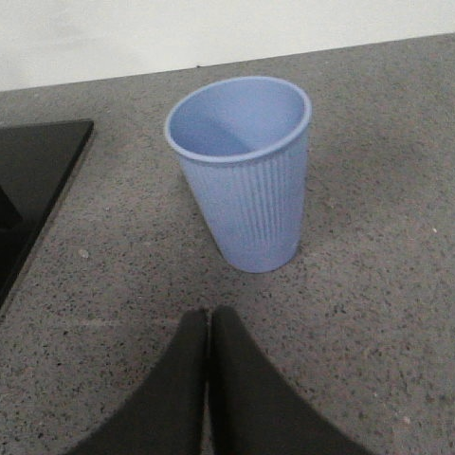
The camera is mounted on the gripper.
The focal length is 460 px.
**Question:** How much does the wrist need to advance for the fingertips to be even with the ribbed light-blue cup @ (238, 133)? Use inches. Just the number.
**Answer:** 8.2

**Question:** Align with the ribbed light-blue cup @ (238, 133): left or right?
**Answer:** right

